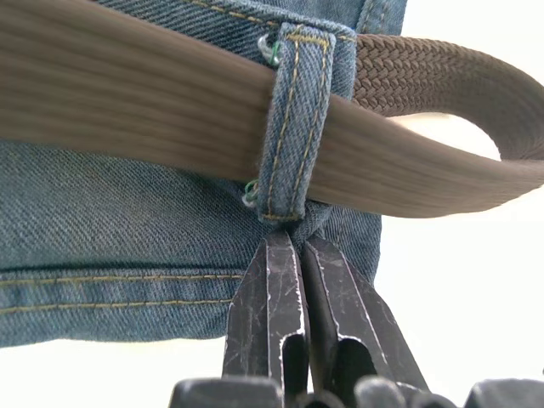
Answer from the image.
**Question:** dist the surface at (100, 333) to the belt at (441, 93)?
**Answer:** 13.6 centimetres

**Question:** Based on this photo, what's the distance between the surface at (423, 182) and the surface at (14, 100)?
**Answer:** 9.9 centimetres

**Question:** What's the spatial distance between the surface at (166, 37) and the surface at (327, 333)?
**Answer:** 6.7 centimetres

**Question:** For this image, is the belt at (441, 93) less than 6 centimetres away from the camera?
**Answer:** no

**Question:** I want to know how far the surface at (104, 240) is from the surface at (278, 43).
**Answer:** 6.6 centimetres

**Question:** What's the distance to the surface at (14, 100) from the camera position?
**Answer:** 7.2 centimetres

